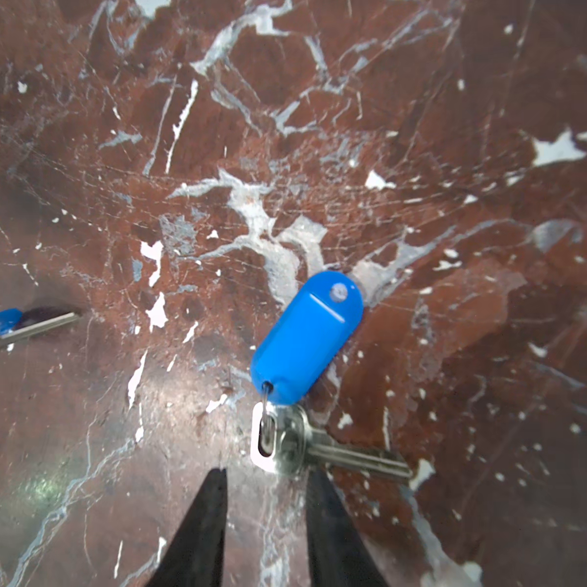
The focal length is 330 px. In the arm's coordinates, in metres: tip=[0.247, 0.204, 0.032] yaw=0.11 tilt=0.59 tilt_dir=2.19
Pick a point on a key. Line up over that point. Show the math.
Key: at (343, 455)
Where the gripper would land: (286, 450)
Offset right in the picture ≈ 0.020 m
Offset up in the picture ≈ 0.001 m
Picture right, in the arm's axes = (cos(yaw), sin(yaw)) = (cos(0.11), sin(0.11)) = (0.994, 0.110)
Picture up, in the arm's axes = (-sin(yaw), cos(yaw)) = (-0.110, 0.994)
Move = offset right × picture right + offset up × picture up = 0.020 × (0.994, 0.110) + 0.001 × (-0.110, 0.994) = (0.020, 0.003) m
New position = tip + move = (0.247, 0.204) + (0.020, 0.003) = (0.267, 0.207) m
Length of the move = √(0.020² + 0.003²) = 0.02022 m
Lined up before moving (within 0.02 m)? 0.02022 ≥ 0.02, so no
